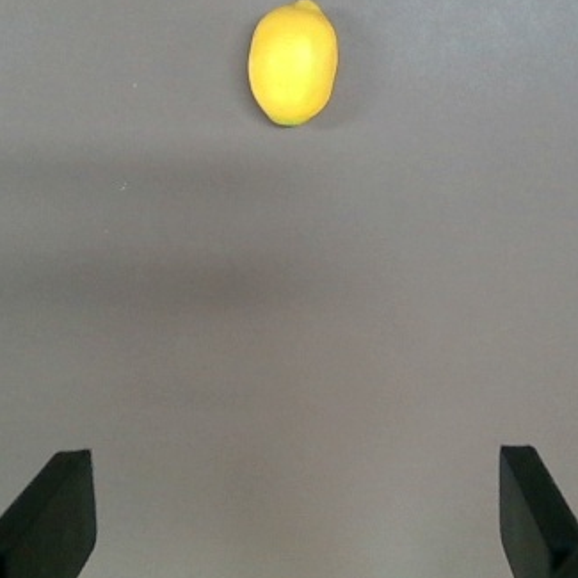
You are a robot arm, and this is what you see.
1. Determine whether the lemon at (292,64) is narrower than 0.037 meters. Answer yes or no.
No.
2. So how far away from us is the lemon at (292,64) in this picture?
0.482 meters.
